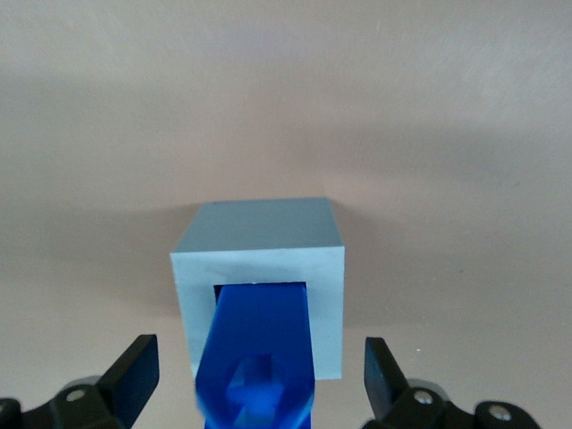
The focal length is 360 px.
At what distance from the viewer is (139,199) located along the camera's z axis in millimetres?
258

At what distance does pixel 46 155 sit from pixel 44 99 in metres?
0.04

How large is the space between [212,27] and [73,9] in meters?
0.08

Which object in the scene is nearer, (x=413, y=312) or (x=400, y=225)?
(x=400, y=225)

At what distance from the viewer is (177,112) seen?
23.7cm

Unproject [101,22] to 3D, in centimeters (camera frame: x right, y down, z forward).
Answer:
(-11.3, -11.8, 21.7)

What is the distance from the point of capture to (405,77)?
0.756 feet

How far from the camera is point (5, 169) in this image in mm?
249

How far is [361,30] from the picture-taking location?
0.724 ft

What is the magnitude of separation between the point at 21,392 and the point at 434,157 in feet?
1.32

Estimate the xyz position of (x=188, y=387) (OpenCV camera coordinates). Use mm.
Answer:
(-88, 157, 321)

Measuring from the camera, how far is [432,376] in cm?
31.9

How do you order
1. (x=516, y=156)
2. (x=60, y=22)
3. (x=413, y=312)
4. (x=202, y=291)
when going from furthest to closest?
1. (x=413, y=312)
2. (x=516, y=156)
3. (x=60, y=22)
4. (x=202, y=291)

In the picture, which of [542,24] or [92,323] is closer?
[542,24]

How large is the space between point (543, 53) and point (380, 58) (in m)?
0.11

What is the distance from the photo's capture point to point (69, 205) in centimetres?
25.9

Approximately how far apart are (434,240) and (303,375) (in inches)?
7.06

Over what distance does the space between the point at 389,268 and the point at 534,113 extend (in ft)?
0.49

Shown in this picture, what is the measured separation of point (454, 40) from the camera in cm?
22.3

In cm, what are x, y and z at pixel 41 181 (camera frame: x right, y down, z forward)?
(-17.4, -2.4, 25.2)

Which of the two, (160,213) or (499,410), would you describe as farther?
(160,213)

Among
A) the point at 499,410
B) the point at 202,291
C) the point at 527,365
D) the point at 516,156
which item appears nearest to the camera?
the point at 499,410

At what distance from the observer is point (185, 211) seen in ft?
0.86
